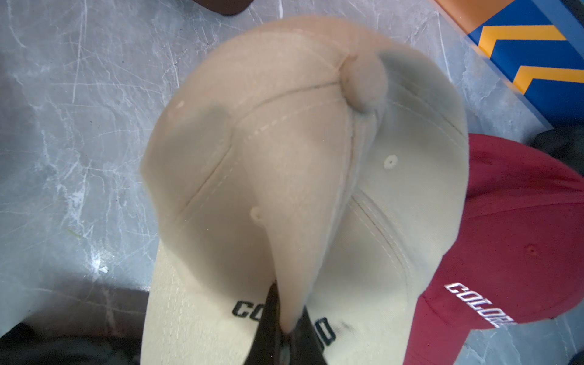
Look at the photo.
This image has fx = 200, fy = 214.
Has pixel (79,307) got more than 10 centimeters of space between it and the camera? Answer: yes
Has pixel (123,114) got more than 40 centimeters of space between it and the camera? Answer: no
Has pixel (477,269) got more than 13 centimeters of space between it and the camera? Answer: yes
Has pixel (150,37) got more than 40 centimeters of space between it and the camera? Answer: no
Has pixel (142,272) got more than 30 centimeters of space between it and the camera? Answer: no
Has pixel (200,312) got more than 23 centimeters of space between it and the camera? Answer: no
